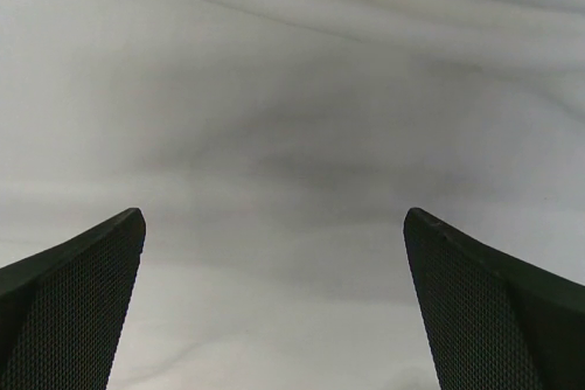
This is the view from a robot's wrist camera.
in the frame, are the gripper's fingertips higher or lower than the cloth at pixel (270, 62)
lower
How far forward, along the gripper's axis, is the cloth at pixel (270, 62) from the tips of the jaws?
47 millimeters
